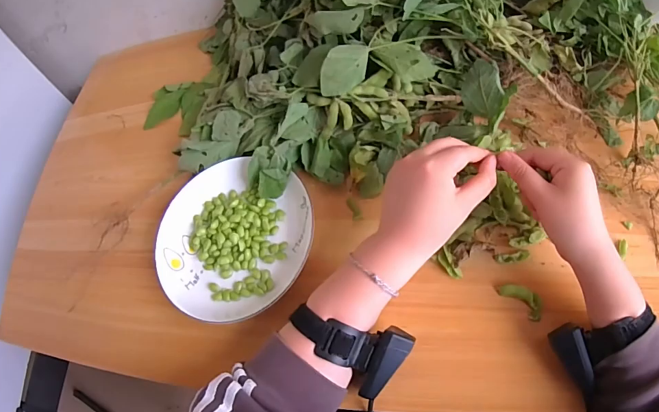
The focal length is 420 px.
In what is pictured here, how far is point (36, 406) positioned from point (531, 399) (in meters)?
1.263

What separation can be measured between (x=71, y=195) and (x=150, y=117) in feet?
0.593

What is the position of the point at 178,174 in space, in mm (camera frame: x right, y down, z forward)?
(-207, -47, 551)

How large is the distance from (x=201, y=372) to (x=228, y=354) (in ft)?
0.155

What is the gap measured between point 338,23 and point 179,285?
0.343 metres

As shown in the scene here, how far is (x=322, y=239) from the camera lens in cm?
47.0

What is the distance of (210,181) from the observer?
0.532 metres

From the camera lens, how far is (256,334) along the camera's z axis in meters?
0.445

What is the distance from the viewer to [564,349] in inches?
12.86

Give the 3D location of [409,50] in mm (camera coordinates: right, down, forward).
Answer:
(84, -179, 453)

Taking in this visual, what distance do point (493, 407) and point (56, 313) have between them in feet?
1.990

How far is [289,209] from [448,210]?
0.196 meters

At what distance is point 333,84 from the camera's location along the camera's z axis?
47.5 cm

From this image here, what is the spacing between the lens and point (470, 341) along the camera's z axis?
38.3cm

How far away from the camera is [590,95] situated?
47.9 centimetres

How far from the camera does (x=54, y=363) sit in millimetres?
909

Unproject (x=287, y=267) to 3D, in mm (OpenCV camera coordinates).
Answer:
(-45, 65, 451)

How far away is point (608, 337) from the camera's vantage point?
29.9cm
